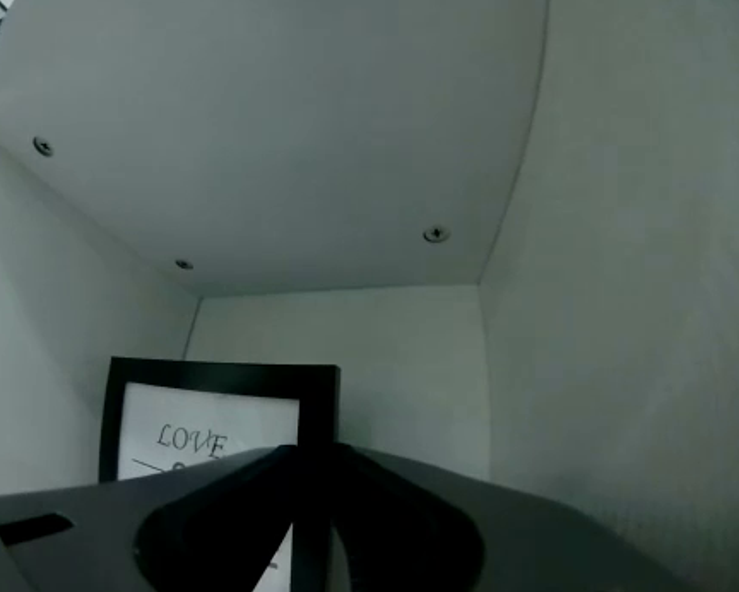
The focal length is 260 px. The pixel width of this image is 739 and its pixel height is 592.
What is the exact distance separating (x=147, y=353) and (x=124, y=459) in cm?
9.1

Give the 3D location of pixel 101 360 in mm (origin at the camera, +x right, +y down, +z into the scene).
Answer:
(-178, 41, 114)

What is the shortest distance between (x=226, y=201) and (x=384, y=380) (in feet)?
0.439

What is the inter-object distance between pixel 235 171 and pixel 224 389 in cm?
9.9

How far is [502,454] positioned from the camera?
12.1 centimetres

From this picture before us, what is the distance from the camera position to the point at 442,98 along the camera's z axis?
0.073 m

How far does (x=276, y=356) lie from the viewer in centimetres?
17.2

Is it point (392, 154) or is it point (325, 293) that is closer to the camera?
point (392, 154)

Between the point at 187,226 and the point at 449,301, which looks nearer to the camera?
the point at 187,226

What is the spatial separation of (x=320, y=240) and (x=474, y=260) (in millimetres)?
87

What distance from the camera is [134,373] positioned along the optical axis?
3.88 inches

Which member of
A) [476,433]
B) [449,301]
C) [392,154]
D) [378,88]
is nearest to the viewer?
[378,88]

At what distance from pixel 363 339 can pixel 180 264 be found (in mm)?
139

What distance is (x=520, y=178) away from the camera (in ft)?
0.322

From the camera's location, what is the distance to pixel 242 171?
0.308 ft

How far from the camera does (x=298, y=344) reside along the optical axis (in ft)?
0.571

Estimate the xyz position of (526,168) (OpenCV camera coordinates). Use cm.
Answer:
(6.2, -4.9, 9.3)

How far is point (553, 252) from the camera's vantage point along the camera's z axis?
0.091 meters

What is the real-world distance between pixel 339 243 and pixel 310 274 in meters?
0.037

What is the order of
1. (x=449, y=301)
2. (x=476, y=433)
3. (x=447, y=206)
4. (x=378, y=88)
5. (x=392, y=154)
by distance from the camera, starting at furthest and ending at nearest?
1. (x=449, y=301)
2. (x=476, y=433)
3. (x=447, y=206)
4. (x=392, y=154)
5. (x=378, y=88)

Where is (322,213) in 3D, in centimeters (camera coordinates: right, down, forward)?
(-2.1, -3.9, 11.8)

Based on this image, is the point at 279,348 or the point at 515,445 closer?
the point at 515,445

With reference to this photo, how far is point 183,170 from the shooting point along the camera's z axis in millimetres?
88
